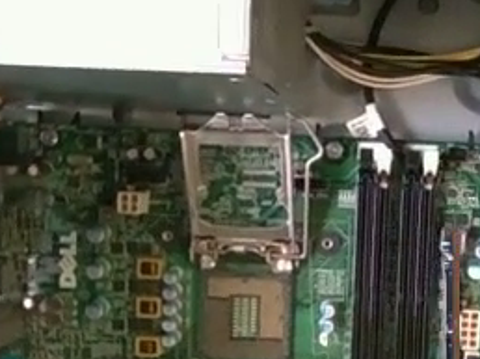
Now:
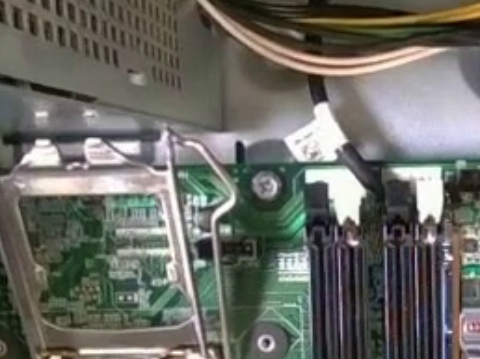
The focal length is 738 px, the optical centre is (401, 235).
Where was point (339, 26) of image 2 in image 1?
[384, 59]
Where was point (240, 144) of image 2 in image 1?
[319, 124]
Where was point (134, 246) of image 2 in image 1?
[253, 180]
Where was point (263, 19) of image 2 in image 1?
[341, 53]
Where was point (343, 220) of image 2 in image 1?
[380, 171]
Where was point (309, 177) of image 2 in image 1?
[361, 146]
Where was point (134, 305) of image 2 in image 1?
[250, 216]
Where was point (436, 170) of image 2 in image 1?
[435, 147]
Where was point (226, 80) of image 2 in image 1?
[314, 86]
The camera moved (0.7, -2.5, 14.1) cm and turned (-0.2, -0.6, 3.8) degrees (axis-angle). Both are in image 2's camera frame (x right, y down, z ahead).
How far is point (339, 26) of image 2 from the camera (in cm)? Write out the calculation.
In image 1: (384, 59)
Lens distortion: small
Without the rotation = (384, 59) rotated by (0.2, 0.6, -3.8) degrees = (380, 58)
Parallax in x = 380 - 339 = 41 px
Pixels from centre = 380 - 401 = -21 px
Depth = (focal length × move right - pixels from centre × move ahead) / parallax = (738 × 0.7 - (-21) × 14.1) / 41 = (516.6 - (-296.1)) / 41 = 812.7 / 41 = 19.8 cm
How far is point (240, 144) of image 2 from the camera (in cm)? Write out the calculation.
In image 1: (319, 124)
Lens distortion: small
Without the rotation = (319, 124) rotated by (0.2, 0.6, -3.8) degrees = (320, 127)
Parallax in x = 320 - 240 = 80 px
Pixels from centre = 320 - 401 = -81 px
Depth = (focal length × move right - pixels from centre × move ahead) / parallax = (738 × 0.7 - (-81) × 14.1) / 80 = (516.6 - (-1142.1)) / 80 = 1658.7 / 80 = 20.7 cm
